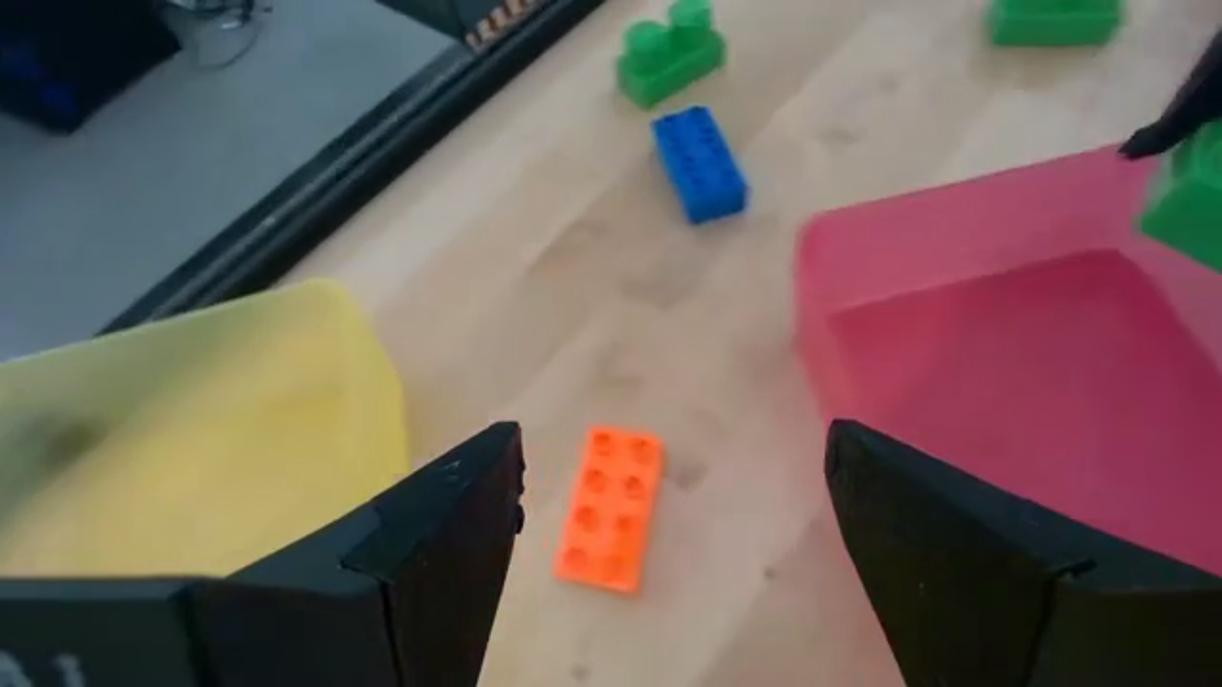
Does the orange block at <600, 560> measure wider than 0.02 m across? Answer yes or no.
yes
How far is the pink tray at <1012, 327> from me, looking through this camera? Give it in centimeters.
28.2 cm, roughly.
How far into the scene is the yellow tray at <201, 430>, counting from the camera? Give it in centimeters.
30.7 cm or so.
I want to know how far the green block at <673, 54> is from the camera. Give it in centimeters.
It's about 36.1 cm away.
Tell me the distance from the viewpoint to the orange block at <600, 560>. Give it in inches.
That's 9.3 in.
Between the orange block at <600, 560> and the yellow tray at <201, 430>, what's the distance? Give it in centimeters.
Somewhere around 21.7 cm.
